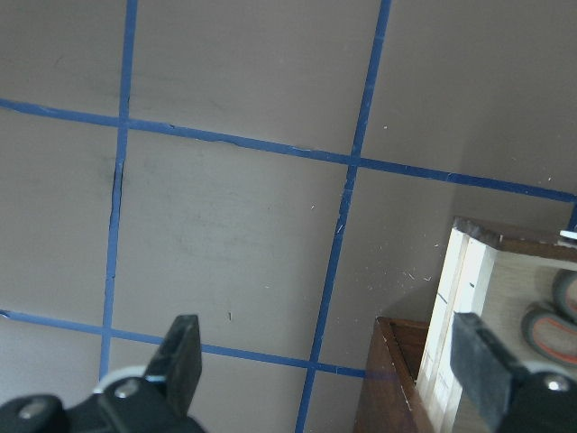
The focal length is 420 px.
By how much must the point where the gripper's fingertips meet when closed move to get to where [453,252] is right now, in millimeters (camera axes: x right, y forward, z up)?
(107, 156, 11)

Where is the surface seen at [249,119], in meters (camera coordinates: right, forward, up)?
(-0.046, 0.420, 0.096)

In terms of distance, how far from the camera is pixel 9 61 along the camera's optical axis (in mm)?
412

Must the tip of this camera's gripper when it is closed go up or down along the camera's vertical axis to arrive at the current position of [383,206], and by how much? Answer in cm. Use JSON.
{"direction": "up", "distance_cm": 4.8}

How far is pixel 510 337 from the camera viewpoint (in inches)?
13.03

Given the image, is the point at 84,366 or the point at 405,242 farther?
the point at 84,366

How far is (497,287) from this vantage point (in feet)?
1.06

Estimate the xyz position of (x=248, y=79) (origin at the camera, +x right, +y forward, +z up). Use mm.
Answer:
(-46, 411, 132)

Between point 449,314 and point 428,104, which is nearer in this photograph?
point 449,314

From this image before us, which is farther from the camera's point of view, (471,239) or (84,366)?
(84,366)

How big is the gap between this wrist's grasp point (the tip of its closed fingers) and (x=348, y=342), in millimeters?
330

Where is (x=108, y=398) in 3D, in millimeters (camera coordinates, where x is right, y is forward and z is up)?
(-42, 94, -41)

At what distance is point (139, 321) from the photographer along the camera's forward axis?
470 millimetres

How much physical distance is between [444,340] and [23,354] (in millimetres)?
461

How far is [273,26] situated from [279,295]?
273mm

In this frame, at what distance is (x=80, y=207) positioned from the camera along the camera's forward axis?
0.44 meters

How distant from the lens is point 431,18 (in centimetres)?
39.7

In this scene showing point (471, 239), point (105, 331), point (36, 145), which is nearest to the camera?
point (471, 239)

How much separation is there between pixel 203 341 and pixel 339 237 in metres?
0.19

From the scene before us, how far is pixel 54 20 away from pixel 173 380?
42.1cm

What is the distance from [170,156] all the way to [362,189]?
199 mm

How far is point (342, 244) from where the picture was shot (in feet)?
1.46

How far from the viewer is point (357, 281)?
0.45 metres

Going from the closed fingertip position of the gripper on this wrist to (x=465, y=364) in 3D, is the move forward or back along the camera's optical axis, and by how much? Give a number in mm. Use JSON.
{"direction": "back", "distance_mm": 29}

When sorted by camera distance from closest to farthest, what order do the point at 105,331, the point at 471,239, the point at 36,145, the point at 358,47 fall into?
1. the point at 471,239
2. the point at 358,47
3. the point at 36,145
4. the point at 105,331

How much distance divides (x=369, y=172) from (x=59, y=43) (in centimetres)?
32.9

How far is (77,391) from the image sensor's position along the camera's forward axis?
0.49 meters
